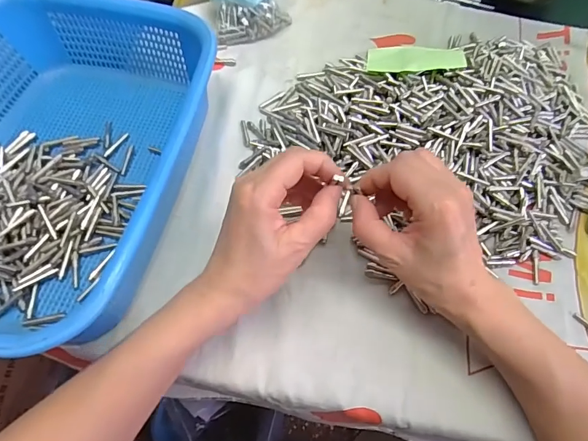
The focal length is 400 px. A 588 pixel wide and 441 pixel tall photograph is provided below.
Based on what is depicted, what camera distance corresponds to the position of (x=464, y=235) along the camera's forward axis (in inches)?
9.11

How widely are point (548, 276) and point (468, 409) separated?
0.127 metres

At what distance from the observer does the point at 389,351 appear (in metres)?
0.283

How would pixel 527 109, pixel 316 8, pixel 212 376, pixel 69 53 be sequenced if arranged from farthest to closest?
1. pixel 316 8
2. pixel 69 53
3. pixel 527 109
4. pixel 212 376

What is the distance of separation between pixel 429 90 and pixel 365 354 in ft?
0.788

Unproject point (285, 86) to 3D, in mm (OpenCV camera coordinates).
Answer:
(-6, -133, 405)

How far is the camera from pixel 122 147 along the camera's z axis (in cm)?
37.3

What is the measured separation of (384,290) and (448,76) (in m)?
0.214

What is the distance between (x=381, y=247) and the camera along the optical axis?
0.252 meters

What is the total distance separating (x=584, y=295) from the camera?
29.4 cm

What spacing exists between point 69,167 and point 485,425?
380 millimetres

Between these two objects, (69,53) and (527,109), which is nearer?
(527,109)

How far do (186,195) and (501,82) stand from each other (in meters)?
0.304

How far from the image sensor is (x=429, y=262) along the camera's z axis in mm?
237

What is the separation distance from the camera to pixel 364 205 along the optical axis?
260mm

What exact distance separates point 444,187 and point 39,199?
308mm

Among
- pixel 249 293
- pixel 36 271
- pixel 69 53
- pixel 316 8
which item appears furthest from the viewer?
pixel 316 8

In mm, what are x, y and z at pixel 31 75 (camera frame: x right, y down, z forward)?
(-238, -133, 401)

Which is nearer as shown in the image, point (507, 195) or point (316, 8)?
point (507, 195)

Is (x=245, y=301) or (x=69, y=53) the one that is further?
(x=69, y=53)

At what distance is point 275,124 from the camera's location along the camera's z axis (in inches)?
14.66

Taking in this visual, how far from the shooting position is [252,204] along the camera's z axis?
239mm

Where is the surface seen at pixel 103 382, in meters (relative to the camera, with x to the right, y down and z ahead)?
(-0.108, 0.094, 0.241)
